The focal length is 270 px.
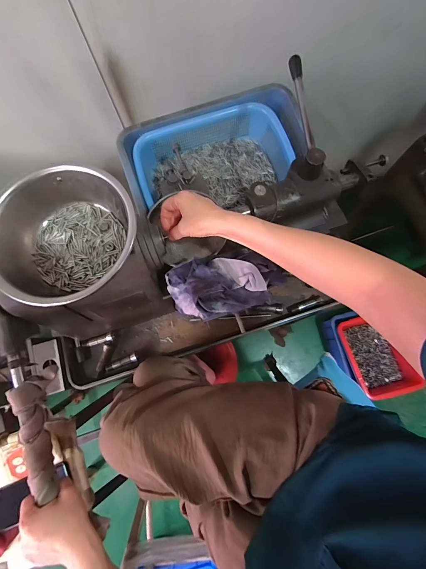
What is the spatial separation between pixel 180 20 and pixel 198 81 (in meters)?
0.12

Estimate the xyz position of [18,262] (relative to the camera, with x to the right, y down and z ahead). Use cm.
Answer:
(-25.7, -2.9, 35.5)

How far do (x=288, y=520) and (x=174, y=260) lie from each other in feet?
1.33

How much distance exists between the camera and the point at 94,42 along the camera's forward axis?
0.53 m

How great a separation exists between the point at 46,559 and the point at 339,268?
50.0 cm

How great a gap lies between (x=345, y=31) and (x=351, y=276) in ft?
2.62

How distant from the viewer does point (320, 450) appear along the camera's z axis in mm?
371

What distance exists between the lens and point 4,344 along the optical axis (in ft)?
1.28

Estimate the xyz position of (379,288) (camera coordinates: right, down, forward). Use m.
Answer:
(0.168, 0.004, 0.271)

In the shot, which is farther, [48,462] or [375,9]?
[375,9]

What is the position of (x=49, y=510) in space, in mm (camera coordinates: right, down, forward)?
(-214, 295, 352)

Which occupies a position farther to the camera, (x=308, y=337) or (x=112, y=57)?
(x=308, y=337)

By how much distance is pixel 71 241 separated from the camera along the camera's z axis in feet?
1.23

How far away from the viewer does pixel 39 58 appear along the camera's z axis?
0.54 m

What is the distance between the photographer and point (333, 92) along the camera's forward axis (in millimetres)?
855

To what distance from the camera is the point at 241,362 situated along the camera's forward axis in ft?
4.17

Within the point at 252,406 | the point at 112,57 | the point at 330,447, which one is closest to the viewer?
the point at 330,447

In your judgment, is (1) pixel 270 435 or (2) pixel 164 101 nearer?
(1) pixel 270 435

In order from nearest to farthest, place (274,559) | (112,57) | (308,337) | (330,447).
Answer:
(274,559), (330,447), (112,57), (308,337)

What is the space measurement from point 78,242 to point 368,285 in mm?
368

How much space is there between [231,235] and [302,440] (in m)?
0.30

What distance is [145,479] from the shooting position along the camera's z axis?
0.36 metres

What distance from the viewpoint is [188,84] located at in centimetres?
65.3
